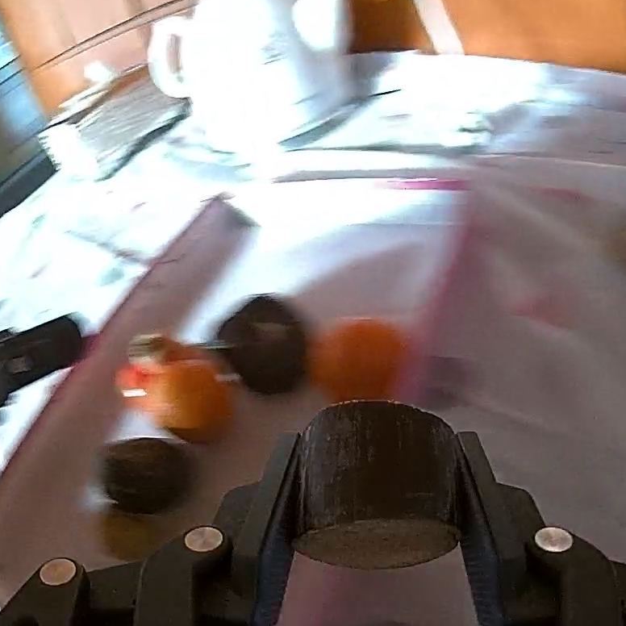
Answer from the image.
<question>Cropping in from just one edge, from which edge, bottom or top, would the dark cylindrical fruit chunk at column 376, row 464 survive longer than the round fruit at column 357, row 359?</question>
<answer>top</answer>
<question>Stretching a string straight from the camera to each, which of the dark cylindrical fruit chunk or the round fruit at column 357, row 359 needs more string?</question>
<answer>the round fruit</answer>
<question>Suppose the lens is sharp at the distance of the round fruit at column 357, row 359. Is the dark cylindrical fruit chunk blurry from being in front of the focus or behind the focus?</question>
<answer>in front of the focus</answer>
